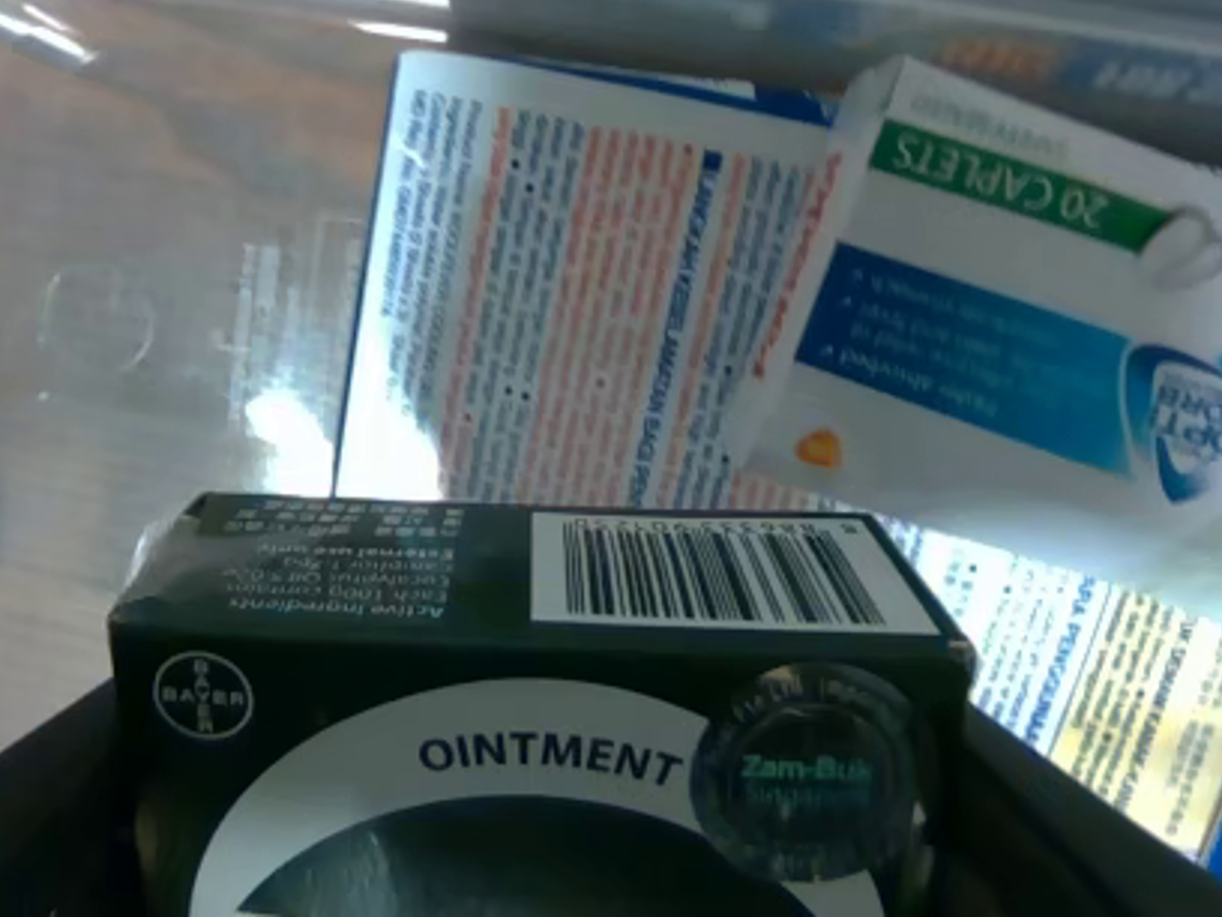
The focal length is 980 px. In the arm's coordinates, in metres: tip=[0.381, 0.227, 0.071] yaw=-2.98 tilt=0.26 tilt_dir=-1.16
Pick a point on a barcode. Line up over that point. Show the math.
Barcode: at (714, 573)
Spot straight below the gripper: (528, 730)
Gap right in the image: about 0.017 m
Gap up in the image: about 0.021 m
Image right, in the arm's axes = (cos(yaw), sin(yaw)) = (cos(-2.98), sin(-2.98)) = (-0.987, -0.161)
Image up, in the arm's axes = (-sin(yaw), cos(yaw)) = (0.161, -0.987)
Move = gap right * image right + gap up * image up = 0.017 * (-0.987, -0.161) + 0.021 * (0.161, -0.987) = (-0.013, -0.023) m
New position = tip + move = (0.381, 0.227) + (-0.013, -0.023) = (0.368, 0.204) m
Length of the move = sqrt((-0.013)^2 + (-0.023)^2) = 0.026 m
Lined up before moving (within 0.02 m)? 0.026 >= 0.02, so no
